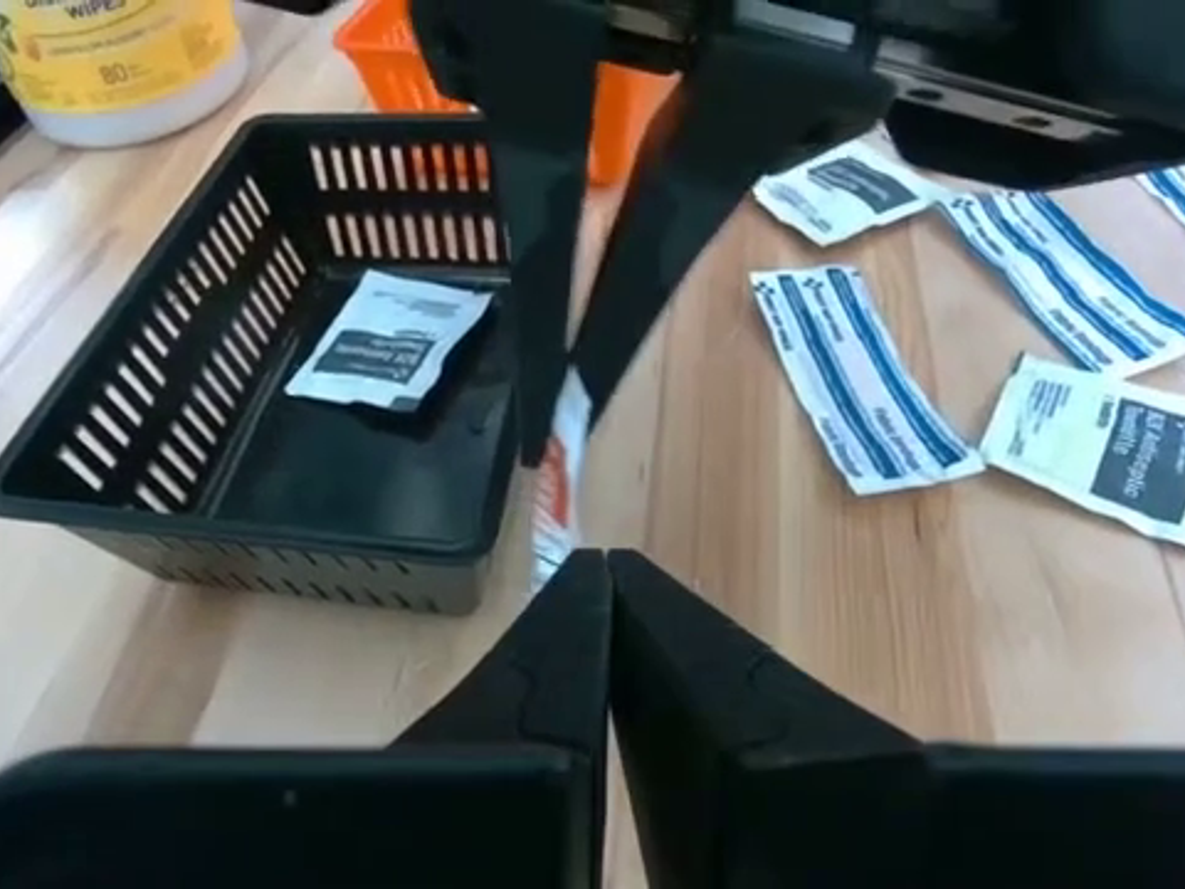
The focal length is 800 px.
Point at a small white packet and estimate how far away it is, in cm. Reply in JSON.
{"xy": [396, 332], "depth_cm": 25.4}
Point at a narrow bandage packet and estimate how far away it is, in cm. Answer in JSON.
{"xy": [1119, 332], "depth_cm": 23.3}
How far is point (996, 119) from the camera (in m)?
0.143
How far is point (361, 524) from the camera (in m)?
0.218
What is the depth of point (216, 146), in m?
0.359
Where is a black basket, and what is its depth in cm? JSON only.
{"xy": [248, 490], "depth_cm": 23.0}
